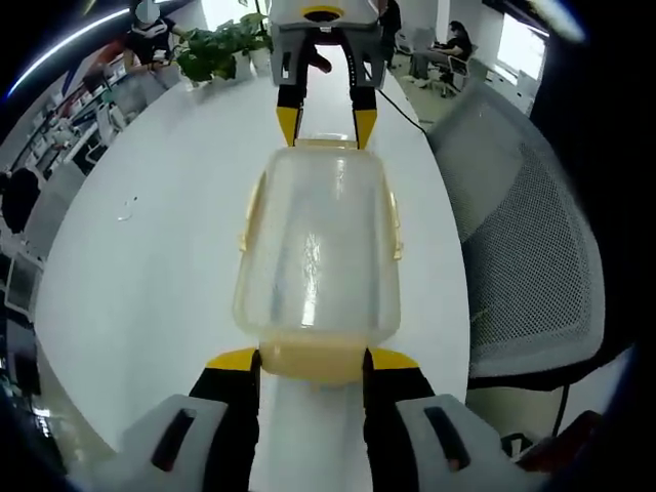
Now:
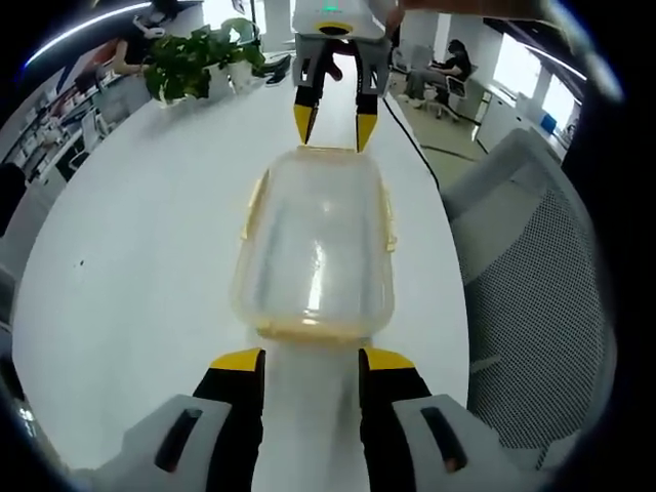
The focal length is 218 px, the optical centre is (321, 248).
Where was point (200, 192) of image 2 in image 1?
[246, 136]
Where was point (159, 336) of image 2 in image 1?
[217, 221]
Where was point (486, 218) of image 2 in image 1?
[458, 144]
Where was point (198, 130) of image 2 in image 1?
[232, 102]
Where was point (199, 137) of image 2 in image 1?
[235, 106]
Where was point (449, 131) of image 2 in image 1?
[454, 108]
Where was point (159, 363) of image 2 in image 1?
[215, 240]
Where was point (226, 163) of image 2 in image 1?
[263, 119]
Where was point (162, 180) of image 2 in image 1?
[209, 134]
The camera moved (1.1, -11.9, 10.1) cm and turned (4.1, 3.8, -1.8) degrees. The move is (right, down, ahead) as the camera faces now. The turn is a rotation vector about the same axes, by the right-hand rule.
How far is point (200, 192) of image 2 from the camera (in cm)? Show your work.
In image 1: (246, 136)
Lens distortion: too large to triangulate
Depth by eye ~ 28.1 cm
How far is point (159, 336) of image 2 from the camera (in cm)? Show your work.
In image 1: (217, 221)
Lens distortion: too large to triangulate
Depth by eye ~ 17.3 cm
